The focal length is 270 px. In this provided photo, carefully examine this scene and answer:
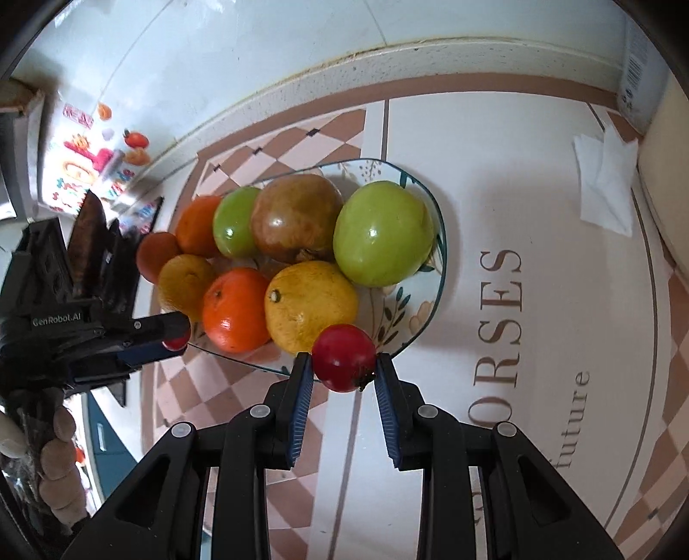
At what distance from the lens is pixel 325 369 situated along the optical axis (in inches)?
4.43

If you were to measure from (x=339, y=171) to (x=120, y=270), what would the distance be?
474 mm

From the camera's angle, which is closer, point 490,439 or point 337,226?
point 490,439

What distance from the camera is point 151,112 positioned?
0.859 ft

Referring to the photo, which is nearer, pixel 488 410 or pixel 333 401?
pixel 488 410

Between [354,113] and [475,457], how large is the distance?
29.6cm

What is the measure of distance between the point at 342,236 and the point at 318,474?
17.1 centimetres

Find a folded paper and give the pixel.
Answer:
[607,181]

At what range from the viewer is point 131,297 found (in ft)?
1.196

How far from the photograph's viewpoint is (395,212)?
120mm

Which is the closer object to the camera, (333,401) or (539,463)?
(539,463)

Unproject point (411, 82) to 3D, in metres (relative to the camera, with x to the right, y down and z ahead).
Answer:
(0.073, -0.225, 0.213)

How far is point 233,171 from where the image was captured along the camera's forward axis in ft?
0.985

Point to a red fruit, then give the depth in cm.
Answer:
[343,357], 11.1 cm

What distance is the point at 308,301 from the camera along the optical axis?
13.3cm

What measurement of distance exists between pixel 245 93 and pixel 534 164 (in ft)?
1.127

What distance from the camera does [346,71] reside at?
0.716 ft

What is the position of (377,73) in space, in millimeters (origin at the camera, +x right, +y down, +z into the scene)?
(37, -239, 215)

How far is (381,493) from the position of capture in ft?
0.476
